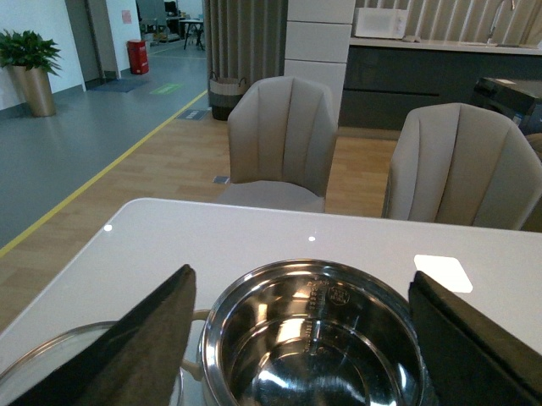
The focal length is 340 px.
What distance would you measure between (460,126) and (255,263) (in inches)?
34.44

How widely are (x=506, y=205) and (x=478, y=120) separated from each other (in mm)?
295

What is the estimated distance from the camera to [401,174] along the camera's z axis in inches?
43.83

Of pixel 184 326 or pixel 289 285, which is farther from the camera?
pixel 289 285

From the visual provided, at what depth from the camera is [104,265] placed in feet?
2.108

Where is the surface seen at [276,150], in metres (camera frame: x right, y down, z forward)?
(0.030, -0.263, 1.541)

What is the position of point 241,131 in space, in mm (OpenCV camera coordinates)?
(-123, -332, 1473)

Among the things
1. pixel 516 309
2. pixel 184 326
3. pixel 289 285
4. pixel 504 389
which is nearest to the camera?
pixel 504 389

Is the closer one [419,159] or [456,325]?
[456,325]

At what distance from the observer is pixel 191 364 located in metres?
0.340

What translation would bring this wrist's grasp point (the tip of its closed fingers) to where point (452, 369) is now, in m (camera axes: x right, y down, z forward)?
(0.034, 0.017, -0.022)

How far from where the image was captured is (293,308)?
0.433 metres

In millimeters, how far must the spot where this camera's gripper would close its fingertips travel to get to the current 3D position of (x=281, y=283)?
324

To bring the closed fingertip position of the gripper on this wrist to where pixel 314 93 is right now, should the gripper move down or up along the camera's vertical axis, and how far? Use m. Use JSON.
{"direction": "up", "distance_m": 0.491}

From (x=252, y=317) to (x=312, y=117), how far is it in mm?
1145

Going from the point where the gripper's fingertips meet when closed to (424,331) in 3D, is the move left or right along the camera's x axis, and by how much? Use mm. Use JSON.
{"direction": "right", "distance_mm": 33}

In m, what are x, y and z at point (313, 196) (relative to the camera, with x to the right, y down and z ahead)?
(0.191, -0.049, 1.483)

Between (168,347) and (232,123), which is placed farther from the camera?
(232,123)

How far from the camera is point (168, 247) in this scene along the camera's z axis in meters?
0.694

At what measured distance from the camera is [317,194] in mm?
1494

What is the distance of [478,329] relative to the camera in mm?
74

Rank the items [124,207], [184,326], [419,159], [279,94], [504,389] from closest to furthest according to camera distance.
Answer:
[504,389] → [184,326] → [124,207] → [419,159] → [279,94]

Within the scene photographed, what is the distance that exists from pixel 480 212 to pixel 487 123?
309 millimetres

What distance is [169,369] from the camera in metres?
0.082

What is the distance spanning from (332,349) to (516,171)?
3.217ft

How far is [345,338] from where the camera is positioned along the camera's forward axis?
1.401ft

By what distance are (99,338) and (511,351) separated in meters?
0.084
